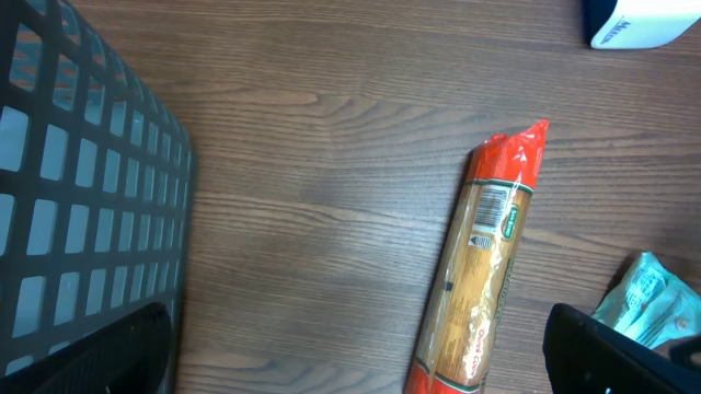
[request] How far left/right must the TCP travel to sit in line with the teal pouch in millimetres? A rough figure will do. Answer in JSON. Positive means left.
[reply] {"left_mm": -277}
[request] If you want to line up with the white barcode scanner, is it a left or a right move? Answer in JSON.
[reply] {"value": "right"}
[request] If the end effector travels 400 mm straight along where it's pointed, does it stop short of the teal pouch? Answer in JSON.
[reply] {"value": false}
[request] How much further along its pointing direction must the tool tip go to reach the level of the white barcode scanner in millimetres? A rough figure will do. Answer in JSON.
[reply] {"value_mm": 325}
